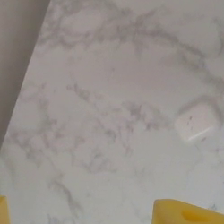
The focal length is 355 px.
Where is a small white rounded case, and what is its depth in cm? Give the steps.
Position in the image: (194, 121)
Endpoints: (177, 132), (217, 112)
Size in the image = √((217 - 177)² + (132 - 112)²) = 45 px
True size ≈ 5.7 cm
Depth = focal length × true size / size in the image = 355 × 5.7 / 45 = 45.0 cm
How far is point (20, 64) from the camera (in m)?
0.838
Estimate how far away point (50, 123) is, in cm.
67.0
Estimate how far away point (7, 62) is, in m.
0.812
